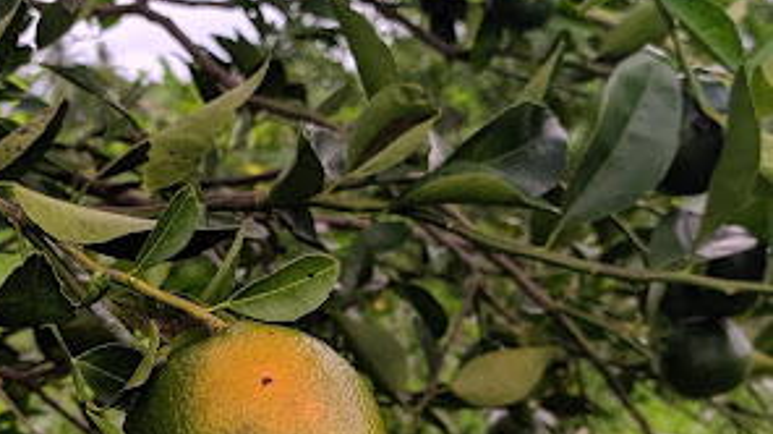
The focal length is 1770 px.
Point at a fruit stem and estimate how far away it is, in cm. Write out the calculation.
Location: (144, 288)
Edge pixels: (61, 244), (225, 325)
Size in the image = √((225 - 61)² + (325 - 244)²) = 183 px
Actual size ≈ 5.1 cm
Distance = focal length · actual size / size in the image = 1770 · 5.1 / 183 = 49.3 cm
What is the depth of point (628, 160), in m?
0.599
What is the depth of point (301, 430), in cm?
49.0
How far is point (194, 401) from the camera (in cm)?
48.3
